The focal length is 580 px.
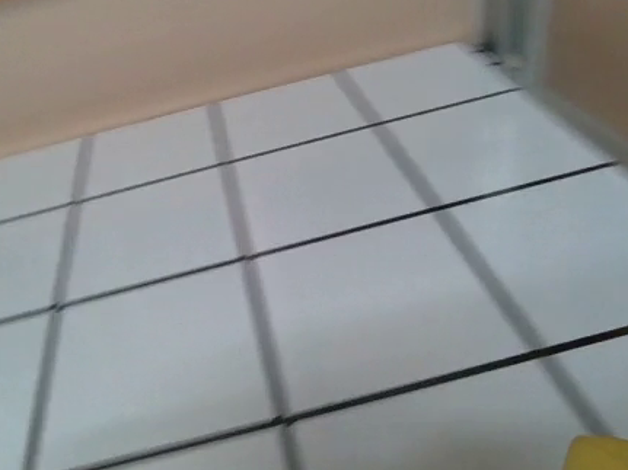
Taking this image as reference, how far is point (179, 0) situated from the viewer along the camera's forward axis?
0.436m

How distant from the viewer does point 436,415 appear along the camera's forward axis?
8.10 inches

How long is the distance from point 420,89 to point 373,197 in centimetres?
13.0

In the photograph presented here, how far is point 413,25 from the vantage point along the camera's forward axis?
0.490m

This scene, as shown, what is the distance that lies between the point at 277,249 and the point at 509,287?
11.1 cm

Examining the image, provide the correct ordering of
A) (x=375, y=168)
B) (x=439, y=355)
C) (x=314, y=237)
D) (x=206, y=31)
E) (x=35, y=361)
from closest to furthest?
(x=439, y=355)
(x=35, y=361)
(x=314, y=237)
(x=375, y=168)
(x=206, y=31)

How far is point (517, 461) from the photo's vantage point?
0.188 metres

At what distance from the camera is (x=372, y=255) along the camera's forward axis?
0.916 feet

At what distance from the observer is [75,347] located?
0.842 feet

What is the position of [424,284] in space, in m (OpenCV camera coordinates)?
(0.048, 0.022, 0.258)

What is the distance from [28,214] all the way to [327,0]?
0.916 feet

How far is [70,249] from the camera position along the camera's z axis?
0.319 metres

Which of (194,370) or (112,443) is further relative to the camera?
(194,370)

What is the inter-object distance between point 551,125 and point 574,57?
12.3cm

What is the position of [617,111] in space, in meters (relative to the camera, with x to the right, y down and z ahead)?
(0.200, -0.082, 0.401)

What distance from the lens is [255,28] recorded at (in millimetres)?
461

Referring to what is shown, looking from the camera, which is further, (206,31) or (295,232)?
(206,31)

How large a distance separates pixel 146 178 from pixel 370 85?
17.5cm

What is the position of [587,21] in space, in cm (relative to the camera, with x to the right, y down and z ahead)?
(18.7, -14.6, 41.6)

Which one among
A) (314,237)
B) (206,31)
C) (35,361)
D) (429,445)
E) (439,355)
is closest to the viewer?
(429,445)

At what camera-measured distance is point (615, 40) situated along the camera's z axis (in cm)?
39.2

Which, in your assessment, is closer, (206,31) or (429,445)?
(429,445)

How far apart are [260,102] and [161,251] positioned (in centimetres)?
17.2
